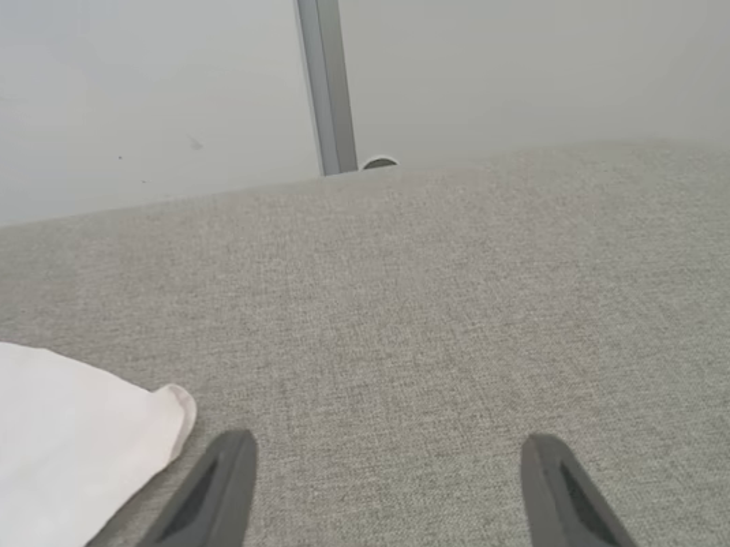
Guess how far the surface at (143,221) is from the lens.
About 34.2 cm.
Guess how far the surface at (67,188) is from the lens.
About 58.7 cm.
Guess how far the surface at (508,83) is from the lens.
About 61.5 cm.
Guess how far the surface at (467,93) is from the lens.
About 61.4 cm.
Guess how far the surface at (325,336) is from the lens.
About 23.8 cm.
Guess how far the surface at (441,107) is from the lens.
About 61.8 cm.
